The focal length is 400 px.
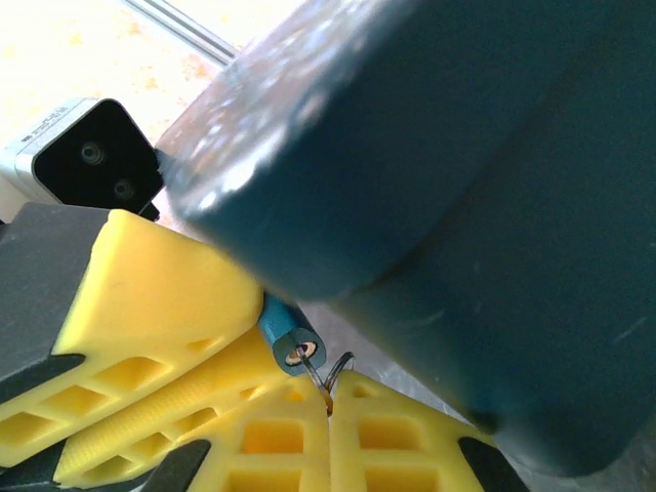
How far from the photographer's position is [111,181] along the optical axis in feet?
0.497

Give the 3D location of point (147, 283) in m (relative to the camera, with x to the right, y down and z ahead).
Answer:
(-0.037, 0.008, 0.080)

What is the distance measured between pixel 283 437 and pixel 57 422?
0.164ft

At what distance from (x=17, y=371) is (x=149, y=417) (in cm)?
3.5

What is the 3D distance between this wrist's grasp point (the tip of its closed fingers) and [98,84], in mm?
754

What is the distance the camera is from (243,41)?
724 millimetres

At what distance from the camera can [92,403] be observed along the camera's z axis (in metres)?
0.084

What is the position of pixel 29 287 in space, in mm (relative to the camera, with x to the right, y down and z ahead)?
(-61, 9, 80)

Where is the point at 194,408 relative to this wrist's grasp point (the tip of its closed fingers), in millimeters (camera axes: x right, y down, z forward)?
(-34, 5, 2)

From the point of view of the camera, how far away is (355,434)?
0.066 m

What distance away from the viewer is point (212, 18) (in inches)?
27.44

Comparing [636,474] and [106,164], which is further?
[106,164]

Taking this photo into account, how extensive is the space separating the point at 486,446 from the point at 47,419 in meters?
0.087

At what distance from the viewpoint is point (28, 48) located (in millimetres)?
615

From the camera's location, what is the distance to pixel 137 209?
164 mm

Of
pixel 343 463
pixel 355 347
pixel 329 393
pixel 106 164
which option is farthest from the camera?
pixel 355 347

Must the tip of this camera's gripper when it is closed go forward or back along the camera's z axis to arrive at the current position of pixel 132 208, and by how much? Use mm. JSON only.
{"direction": "forward", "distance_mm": 68}

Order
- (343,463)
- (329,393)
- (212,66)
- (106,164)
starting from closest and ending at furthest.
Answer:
(343,463), (329,393), (106,164), (212,66)

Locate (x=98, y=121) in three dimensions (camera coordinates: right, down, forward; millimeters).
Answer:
(-84, -43, 142)

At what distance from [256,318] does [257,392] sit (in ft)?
0.078

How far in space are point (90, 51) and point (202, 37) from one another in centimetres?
18.7

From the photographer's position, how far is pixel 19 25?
611mm

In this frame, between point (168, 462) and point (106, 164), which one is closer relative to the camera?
point (168, 462)

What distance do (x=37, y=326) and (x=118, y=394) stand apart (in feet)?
0.070

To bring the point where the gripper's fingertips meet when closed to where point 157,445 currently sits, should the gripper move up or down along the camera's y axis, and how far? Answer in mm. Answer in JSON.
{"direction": "down", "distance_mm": 17}

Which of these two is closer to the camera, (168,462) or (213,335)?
(168,462)

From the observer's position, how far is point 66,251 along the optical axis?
0.278ft
